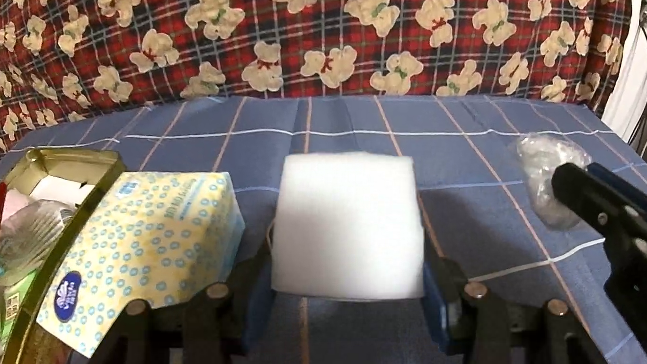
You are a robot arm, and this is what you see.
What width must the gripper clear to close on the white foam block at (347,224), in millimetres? Around 55mm across.
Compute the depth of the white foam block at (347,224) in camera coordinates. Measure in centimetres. I'd say 10cm.
